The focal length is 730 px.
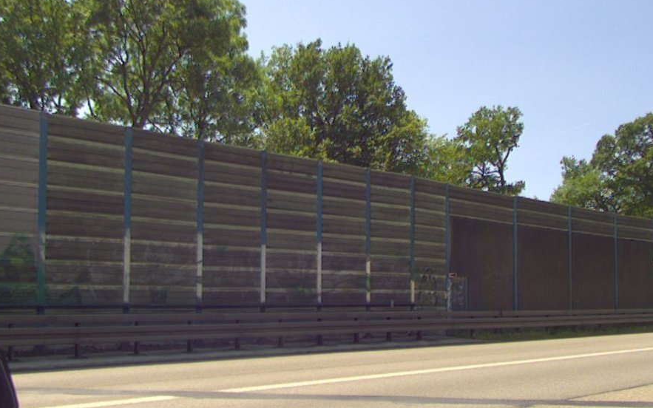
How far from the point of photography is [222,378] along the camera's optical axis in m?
12.0

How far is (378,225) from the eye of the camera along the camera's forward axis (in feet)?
72.8

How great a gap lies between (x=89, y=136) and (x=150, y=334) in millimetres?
4437

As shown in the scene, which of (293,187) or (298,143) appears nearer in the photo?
(293,187)

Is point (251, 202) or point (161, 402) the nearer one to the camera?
point (161, 402)

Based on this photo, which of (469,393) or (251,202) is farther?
(251,202)

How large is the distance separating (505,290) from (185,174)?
13.7 m

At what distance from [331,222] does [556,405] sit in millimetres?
11552

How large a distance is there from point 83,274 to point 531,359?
9.95 metres

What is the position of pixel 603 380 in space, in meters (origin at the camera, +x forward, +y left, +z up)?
(12.81, -4.74, -2.93)

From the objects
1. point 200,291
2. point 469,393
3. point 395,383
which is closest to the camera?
point 469,393

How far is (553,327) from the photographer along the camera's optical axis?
26986mm

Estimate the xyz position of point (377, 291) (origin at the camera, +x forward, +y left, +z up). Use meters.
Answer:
(21.91, -1.49, -2.52)

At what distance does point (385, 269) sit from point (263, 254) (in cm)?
473

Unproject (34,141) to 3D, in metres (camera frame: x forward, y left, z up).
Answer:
(14.98, 6.06, 1.26)

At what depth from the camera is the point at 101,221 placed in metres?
15.9

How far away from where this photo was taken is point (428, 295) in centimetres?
2354

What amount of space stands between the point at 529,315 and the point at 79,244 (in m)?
17.7

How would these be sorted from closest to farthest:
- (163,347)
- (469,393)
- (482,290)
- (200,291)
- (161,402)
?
(161,402)
(469,393)
(163,347)
(200,291)
(482,290)

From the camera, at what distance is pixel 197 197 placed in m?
17.7

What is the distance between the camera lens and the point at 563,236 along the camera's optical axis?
29.6 meters

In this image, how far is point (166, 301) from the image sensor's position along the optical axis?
16.7m

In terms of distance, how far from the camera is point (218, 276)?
58.5 ft
